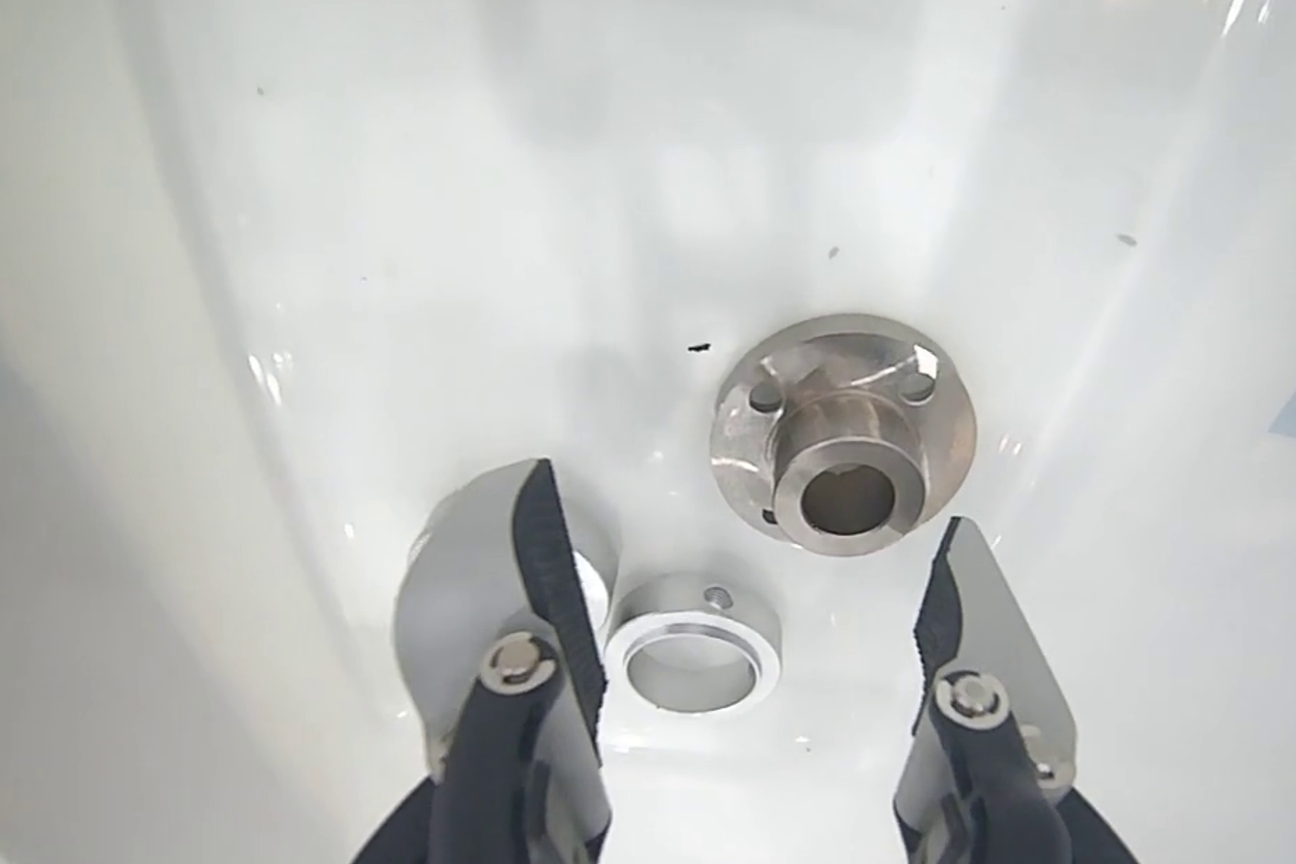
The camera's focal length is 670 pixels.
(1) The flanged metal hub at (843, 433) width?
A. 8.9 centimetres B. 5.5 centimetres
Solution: B. 5.5 centimetres
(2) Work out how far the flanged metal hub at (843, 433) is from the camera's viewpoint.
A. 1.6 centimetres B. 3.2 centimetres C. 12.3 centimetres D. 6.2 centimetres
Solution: C. 12.3 centimetres
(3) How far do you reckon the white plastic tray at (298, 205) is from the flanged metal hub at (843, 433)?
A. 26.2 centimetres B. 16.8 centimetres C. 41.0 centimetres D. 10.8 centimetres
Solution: D. 10.8 centimetres
